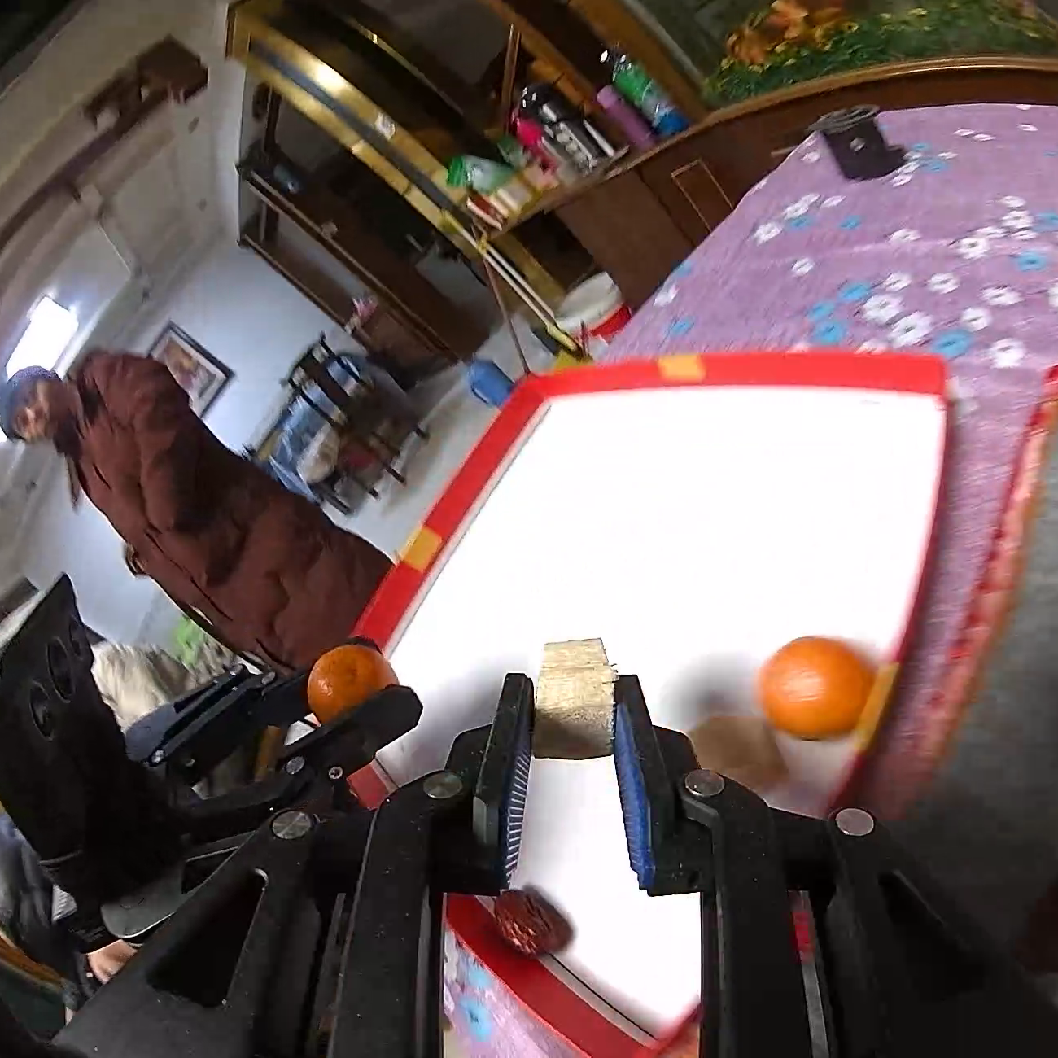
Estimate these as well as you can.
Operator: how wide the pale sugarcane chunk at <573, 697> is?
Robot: 1.8 centimetres
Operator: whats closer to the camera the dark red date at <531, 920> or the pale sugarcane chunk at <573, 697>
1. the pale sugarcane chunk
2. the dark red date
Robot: 1
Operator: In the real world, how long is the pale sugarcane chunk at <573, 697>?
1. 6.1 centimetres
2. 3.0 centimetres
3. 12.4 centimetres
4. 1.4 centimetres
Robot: 2
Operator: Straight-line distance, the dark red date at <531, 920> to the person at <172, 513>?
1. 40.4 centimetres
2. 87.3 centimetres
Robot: 2
